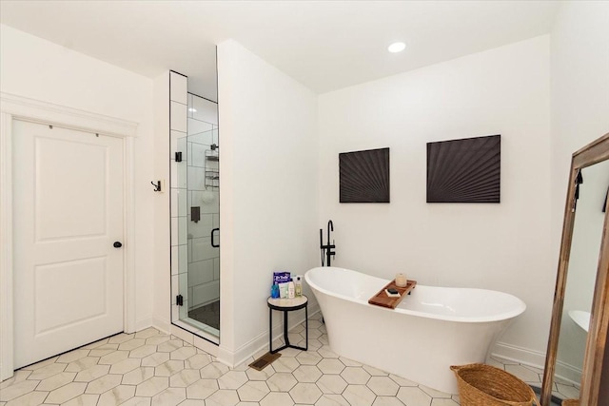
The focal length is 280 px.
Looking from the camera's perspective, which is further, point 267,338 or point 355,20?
point 267,338

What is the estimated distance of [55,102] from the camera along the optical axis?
7.63 ft

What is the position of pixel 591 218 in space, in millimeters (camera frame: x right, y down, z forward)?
(1342, 71, 1304)

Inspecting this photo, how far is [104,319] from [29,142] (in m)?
1.70

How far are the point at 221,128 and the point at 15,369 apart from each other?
2.47 meters

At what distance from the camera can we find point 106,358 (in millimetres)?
2352

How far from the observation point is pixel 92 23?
207cm

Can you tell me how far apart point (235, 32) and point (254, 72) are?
1.19 ft

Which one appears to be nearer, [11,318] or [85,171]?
[11,318]

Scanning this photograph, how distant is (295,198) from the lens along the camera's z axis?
9.92ft

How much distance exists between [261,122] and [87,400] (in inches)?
95.2

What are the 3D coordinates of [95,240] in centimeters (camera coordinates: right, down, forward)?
(-197, 35, 263)

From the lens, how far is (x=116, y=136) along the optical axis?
2.75m

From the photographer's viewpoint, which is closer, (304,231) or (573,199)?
(573,199)

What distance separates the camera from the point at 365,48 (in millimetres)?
2406

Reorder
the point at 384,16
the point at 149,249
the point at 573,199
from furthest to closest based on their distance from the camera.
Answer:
the point at 149,249 → the point at 384,16 → the point at 573,199

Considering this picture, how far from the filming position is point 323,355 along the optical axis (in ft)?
7.97

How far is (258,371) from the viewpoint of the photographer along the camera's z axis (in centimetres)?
220

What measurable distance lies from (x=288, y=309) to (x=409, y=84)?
2.44 meters

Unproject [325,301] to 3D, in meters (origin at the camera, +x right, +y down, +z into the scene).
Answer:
(0.18, 0.84, 2.38)

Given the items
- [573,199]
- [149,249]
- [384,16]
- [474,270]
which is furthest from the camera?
[149,249]

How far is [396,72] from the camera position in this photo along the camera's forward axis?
9.26 ft

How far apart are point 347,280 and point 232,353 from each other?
1.25 m
